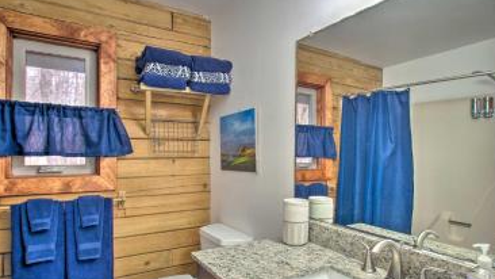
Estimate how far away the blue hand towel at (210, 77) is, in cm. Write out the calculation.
Opposite edges: (190, 75), (231, 75)
Real size: about 28.4 cm
Size in pixels = 231 - 190 = 41 px
Focal length: about 300 px
Depth = focal length * real size / size in pixels = 300 * 28.4 / 41 = 207.8 cm
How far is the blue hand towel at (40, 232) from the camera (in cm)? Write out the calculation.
Opposite edges: (40, 199), (40, 263)
Real size: about 37.0 cm
Size in pixels = 263 - 199 = 64 px
Depth = focal length * real size / size in pixels = 300 * 37.0 / 64 = 173.4 cm
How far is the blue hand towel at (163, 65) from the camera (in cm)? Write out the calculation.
Opposite edges: (135, 67), (191, 67)
Real size: about 36.2 cm
Size in pixels = 191 - 135 = 56 px
Depth = focal length * real size / size in pixels = 300 * 36.2 / 56 = 193.9 cm
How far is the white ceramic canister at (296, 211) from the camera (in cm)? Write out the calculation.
Opposite edges: (283, 210), (309, 210)
Real size: about 12.2 cm
Size in pixels = 309 - 283 = 26 px
Depth = focal length * real size / size in pixels = 300 * 12.2 / 26 = 140.8 cm
